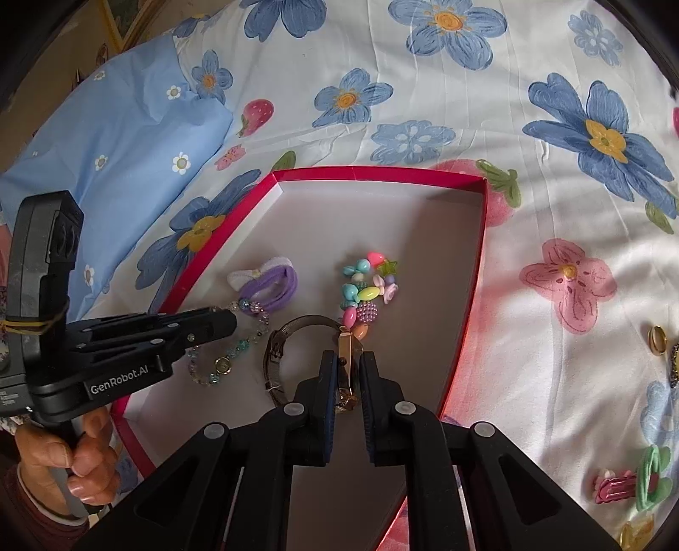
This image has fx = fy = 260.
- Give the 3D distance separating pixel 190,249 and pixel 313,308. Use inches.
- 9 inches
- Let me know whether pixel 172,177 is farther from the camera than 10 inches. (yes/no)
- yes
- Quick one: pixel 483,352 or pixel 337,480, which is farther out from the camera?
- pixel 483,352
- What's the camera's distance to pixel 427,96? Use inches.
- 12 inches
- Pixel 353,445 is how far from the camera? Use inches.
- 5 inches
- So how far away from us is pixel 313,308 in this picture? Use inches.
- 7 inches
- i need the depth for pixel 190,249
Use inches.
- 12 inches
